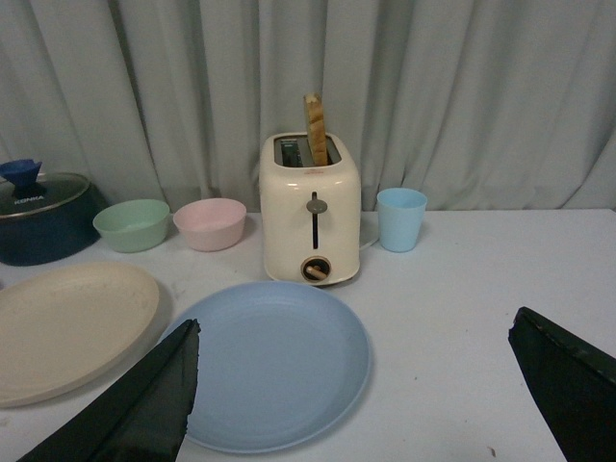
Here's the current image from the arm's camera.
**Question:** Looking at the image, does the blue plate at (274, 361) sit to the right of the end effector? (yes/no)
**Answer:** No

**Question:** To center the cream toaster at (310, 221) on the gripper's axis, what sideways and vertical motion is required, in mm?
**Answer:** left: 7, down: 152

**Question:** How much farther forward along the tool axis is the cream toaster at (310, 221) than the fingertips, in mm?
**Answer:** 342

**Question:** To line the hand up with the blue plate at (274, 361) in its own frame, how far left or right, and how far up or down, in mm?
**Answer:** left: 46, down: 260

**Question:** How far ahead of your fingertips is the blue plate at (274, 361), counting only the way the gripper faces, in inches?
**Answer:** 8.6

